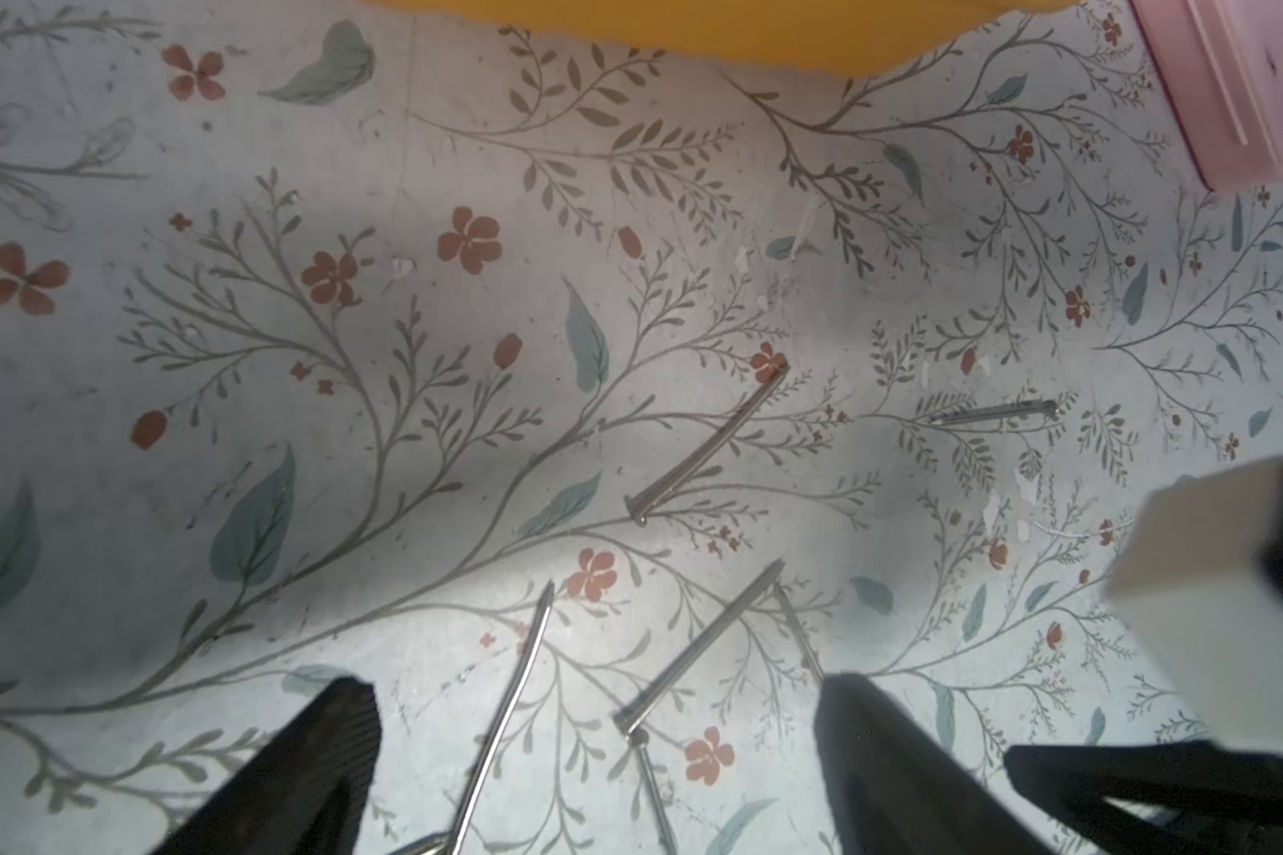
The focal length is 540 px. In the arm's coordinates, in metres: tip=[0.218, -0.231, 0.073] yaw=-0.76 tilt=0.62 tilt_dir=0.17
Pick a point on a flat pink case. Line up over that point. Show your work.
Flat pink case: pixel (1226, 39)
Where the gripper would land: (507, 595)
Offset right in the picture: about 0.323 m
Offset up in the picture: about 0.205 m
Picture right, in the arm's axes = (cos(yaw), sin(yaw)) = (cos(-0.76), sin(-0.76)) = (0.725, -0.689)
Picture up, in the arm's axes = (-sin(yaw), cos(yaw)) = (0.689, 0.725)
Move = offset right * picture right + offset up * picture up = 0.323 * (0.725, -0.689) + 0.205 * (0.689, 0.725) = (0.375, -0.074) m
Goal = tip + move = (0.218, -0.231) + (0.375, -0.074) = (0.593, -0.305) m
Length of the move = sqrt(0.375^2 + (-0.074)^2) = 0.382 m
Lined up to begin with (within 0.02 m)? 0.382 >= 0.02, so no
